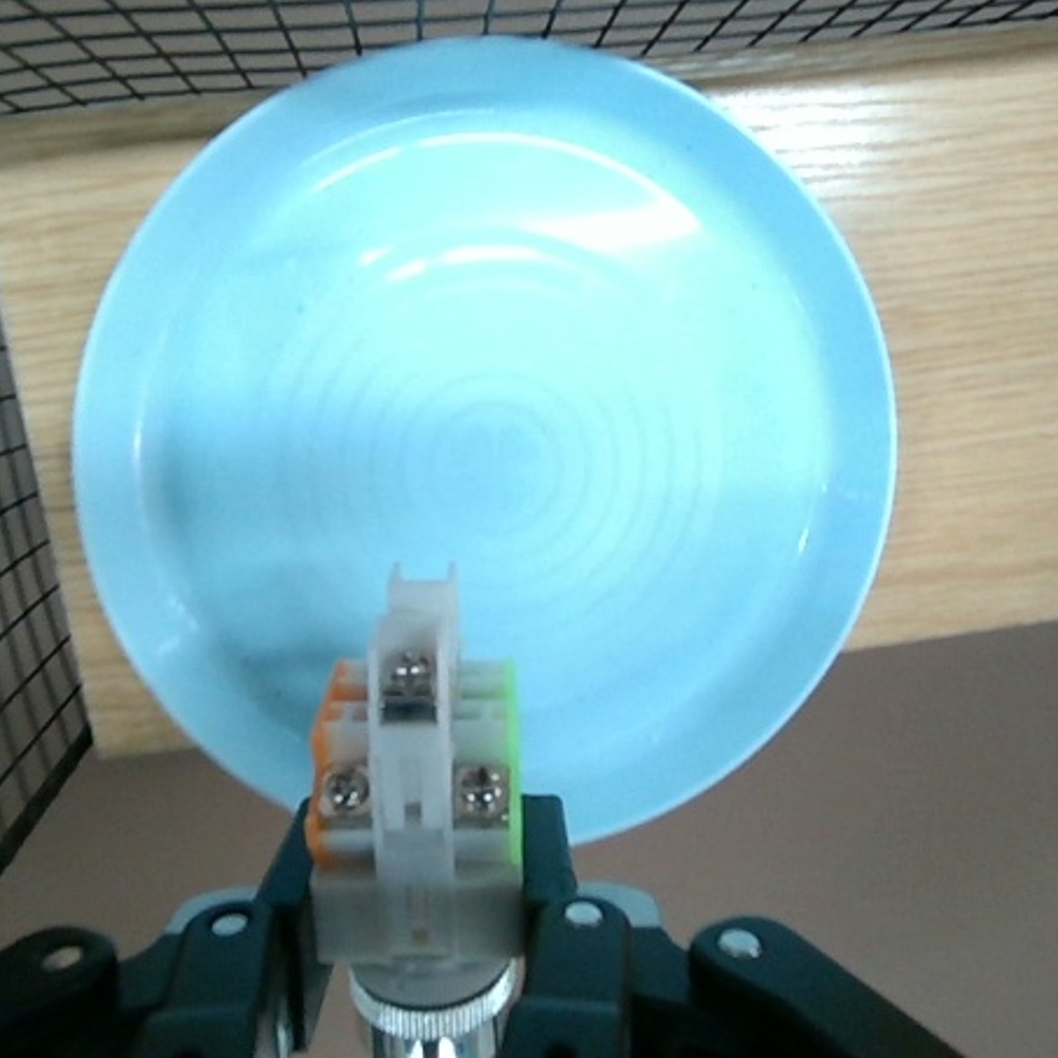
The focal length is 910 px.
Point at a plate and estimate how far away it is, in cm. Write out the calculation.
Pixel: (484, 304)
Edge pixels: (81, 383), (893, 481)
Apparent size = sqrt((893 - 81)**2 + (481 - 383)**2) = 818 px
True size ~ 19.0 cm
Distance = focal length * true size / apparent size = 910 * 19.0 / 818 = 21.1 cm
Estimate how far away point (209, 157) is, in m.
0.185
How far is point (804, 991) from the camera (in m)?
0.100
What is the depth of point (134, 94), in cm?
20.6
